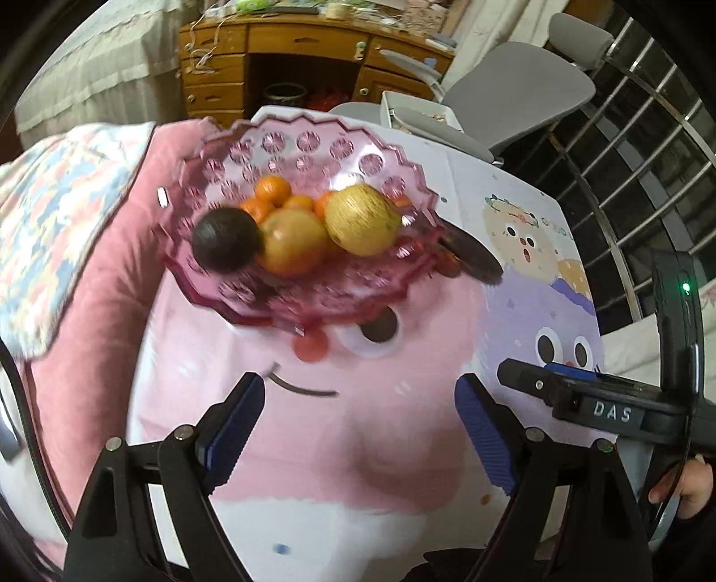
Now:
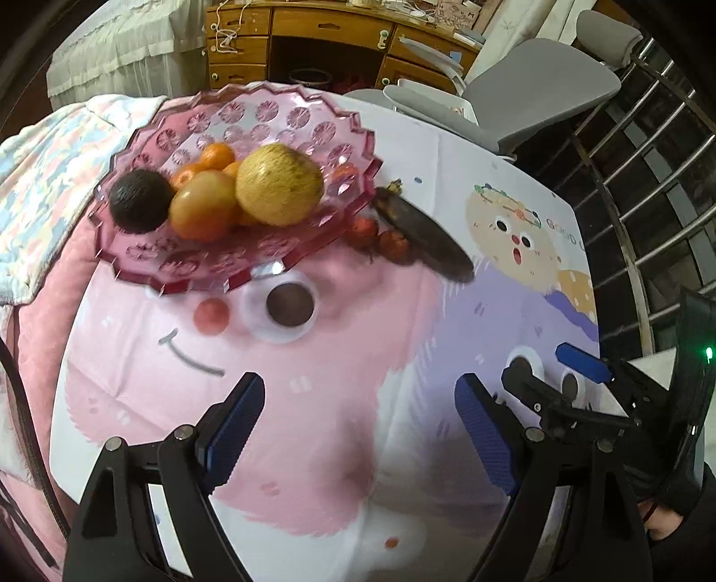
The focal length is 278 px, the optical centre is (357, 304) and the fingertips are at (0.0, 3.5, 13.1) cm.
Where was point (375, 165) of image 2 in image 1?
[434, 198]
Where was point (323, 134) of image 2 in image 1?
[370, 166]
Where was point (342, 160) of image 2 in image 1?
[396, 192]
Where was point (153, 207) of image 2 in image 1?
[245, 246]
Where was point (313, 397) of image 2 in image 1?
[414, 395]
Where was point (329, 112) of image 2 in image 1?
[372, 144]
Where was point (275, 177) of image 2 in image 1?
[375, 217]
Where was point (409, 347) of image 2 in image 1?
[472, 343]
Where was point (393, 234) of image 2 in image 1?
[447, 253]
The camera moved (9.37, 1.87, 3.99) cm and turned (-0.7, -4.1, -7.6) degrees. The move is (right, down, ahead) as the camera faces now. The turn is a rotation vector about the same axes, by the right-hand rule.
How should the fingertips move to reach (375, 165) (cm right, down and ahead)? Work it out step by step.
Match in image 1: (434, 198)
Lens distortion: too large to triangulate
Depth by eye ≈ 21.1 cm
Right of the camera ≈ 1.5 cm
Down from the camera ≈ -11.6 cm
Offset = (right, down, depth) − fingertips = (1.5, -11.6, 21.1) − (0.0, 3.5, 13.1) = (1.5, -15.1, 8.0) cm
Between the fingers? no
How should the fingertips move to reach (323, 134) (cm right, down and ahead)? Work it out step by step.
Match in image 1: (370, 166)
Lens distortion: too large to triangulate
Depth by eye ≈ 25.2 cm
Right of the camera ≈ -3.6 cm
Down from the camera ≈ -17.9 cm
Offset = (right, down, depth) − fingertips = (-3.6, -17.9, 25.2) − (0.0, 3.5, 13.1) = (-3.6, -21.4, 12.1) cm
Between the fingers? no
